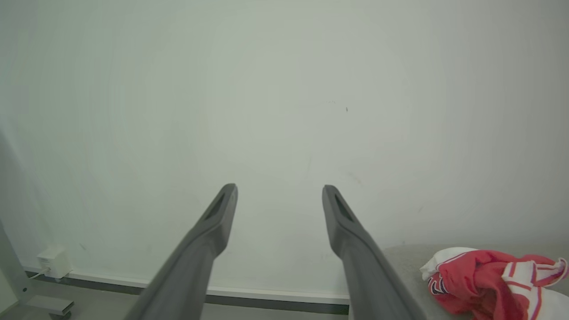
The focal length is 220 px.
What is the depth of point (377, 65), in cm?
44.1
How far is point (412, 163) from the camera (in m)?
0.492
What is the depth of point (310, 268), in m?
0.626
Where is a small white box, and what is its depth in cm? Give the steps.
Position in the image: (53, 260)
Edge pixels: (48, 248), (61, 278)
Span in pixels = sqrt((61 - 48)^2 + (278 - 248)^2) = 33 px
Real span: about 11.8 cm
Depth = focal length * real span / span in pixels = 220 * 11.8 / 33 = 78.7 cm
